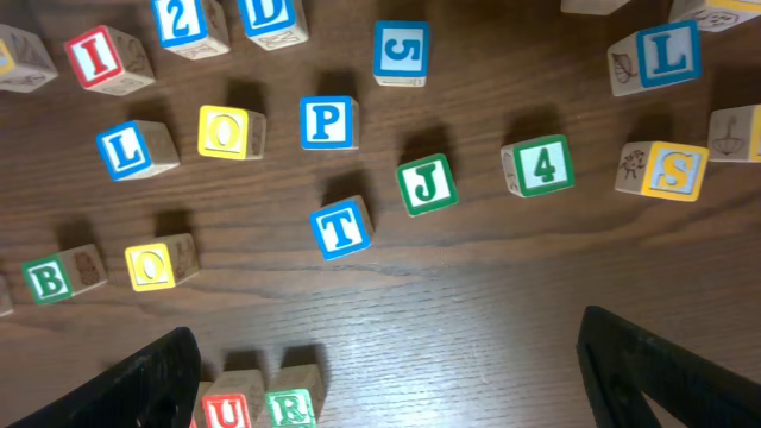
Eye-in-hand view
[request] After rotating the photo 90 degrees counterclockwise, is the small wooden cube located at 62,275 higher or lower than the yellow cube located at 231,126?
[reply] Lower
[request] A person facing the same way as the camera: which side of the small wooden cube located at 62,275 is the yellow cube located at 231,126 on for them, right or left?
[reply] Right
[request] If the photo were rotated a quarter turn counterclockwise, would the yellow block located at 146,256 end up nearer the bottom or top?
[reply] Bottom
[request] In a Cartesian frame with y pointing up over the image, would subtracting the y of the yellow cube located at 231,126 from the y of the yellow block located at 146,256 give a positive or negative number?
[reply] Negative
